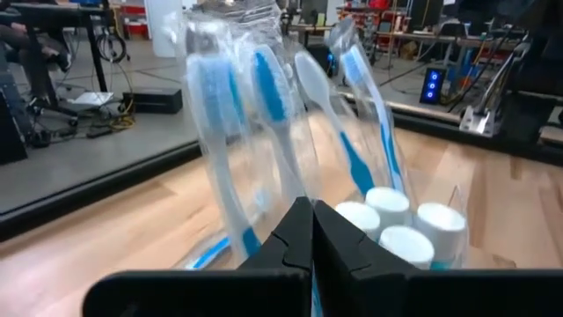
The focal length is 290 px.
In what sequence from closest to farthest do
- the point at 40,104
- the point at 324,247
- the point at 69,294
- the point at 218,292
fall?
the point at 218,292 < the point at 324,247 < the point at 69,294 < the point at 40,104

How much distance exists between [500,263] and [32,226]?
1.418 ft

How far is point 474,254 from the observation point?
26.8 centimetres

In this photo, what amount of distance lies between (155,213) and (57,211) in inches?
3.52

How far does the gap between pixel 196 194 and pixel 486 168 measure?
0.43 m

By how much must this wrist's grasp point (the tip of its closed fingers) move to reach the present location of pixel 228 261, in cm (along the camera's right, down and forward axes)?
(-5.8, 6.7, 13.3)

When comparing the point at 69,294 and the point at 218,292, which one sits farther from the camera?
the point at 69,294

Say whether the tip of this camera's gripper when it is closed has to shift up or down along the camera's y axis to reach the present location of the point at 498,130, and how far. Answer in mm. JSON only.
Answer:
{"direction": "up", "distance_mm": 70}

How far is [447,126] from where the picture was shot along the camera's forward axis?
53.9 centimetres

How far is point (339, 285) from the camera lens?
0.221 feet

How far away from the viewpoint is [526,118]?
444 mm

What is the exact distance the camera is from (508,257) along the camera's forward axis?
10.51 inches

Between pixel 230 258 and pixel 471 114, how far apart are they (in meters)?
0.53

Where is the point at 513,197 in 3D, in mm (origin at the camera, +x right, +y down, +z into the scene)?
(297, 47, 365)

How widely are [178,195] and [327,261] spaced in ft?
0.91

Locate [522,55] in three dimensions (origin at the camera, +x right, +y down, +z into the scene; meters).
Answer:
(0.345, -0.151, 0.406)

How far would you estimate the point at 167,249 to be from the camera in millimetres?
251

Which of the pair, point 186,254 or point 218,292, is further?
point 186,254

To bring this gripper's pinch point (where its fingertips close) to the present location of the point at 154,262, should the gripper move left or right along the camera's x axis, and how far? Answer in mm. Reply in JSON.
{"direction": "left", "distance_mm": 118}

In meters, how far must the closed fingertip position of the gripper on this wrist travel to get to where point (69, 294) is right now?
0.21

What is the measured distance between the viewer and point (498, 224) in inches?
12.25

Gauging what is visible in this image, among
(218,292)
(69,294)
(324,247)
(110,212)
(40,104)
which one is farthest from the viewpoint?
(40,104)

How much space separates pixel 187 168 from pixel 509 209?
40.6cm

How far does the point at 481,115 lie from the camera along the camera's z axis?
528mm

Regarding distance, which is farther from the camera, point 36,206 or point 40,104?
point 40,104

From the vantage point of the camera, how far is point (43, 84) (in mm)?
2034

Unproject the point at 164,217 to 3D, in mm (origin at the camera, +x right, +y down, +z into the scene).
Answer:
(-121, 58, 288)
